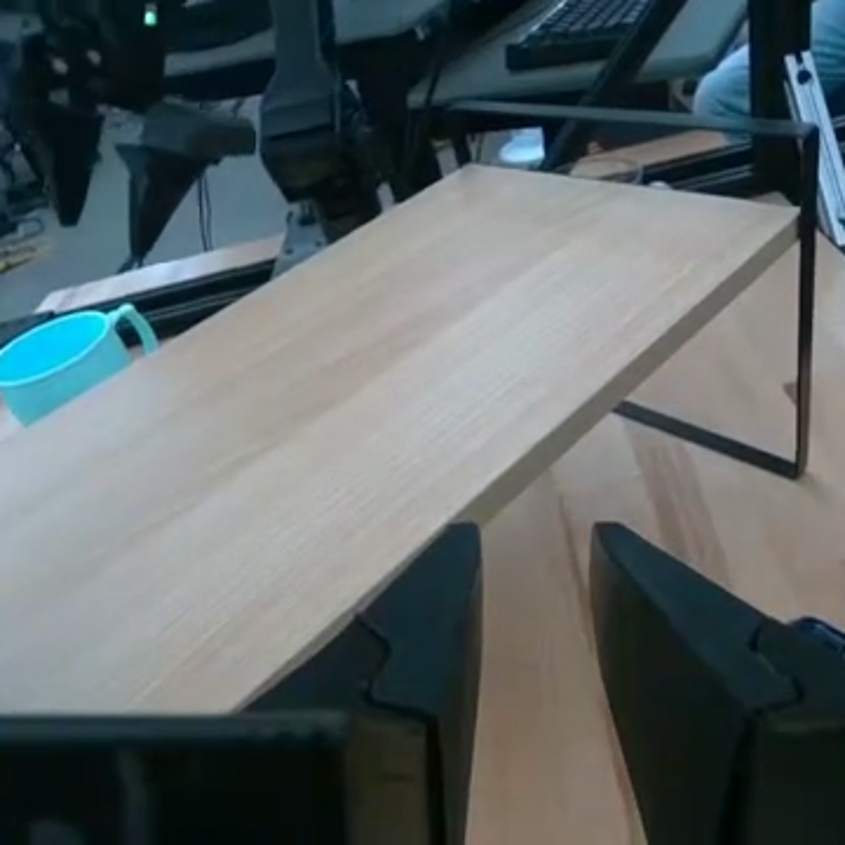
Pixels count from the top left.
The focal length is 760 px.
The lateral and vertical move bringing the gripper in line with the thin dark bracket at (799,132) is 111 millimetres to the right and 64 millimetres up.
In the gripper's forward direction, the gap from the tips to the thin dark bracket at (799,132) measures 202 millimetres.
